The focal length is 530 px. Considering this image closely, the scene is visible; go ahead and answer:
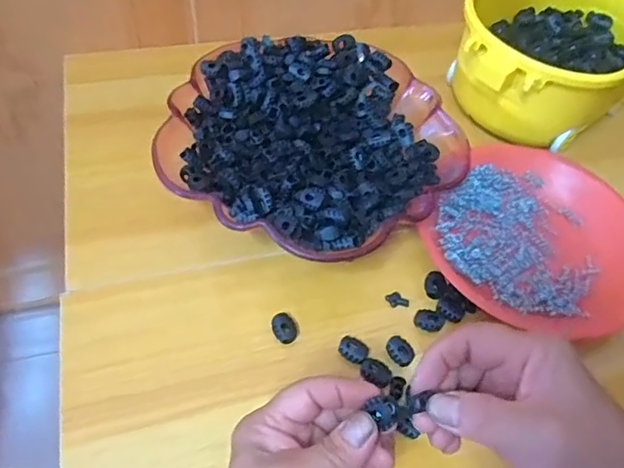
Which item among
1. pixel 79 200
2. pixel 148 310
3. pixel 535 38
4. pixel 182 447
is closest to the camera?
pixel 182 447

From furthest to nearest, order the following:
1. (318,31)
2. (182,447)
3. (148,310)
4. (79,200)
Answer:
(318,31) → (79,200) → (148,310) → (182,447)

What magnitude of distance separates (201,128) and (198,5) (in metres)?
0.19

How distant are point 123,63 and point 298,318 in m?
0.35

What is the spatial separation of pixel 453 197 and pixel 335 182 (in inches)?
4.19

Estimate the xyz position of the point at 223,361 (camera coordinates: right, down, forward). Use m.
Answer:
(-0.065, 0.093, 0.385)

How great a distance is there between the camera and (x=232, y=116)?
0.47 meters

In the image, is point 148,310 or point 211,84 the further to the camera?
point 211,84

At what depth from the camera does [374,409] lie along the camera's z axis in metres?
0.27

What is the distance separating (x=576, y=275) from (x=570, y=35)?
259mm

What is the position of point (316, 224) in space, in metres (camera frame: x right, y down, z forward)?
(0.003, -0.007, 0.391)

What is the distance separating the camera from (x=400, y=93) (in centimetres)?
50.1

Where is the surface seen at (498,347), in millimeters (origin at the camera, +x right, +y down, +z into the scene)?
(94, 57, 264)

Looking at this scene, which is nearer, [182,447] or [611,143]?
[182,447]

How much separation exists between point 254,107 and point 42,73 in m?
0.28

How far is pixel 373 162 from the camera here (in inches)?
18.77

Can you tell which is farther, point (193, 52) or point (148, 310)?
point (193, 52)

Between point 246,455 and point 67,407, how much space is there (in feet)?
0.49

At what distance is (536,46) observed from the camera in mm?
540

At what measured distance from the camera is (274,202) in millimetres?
416

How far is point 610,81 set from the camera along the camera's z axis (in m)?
0.44

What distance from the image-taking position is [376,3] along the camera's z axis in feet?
2.03

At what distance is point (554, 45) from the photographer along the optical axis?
21.19 inches
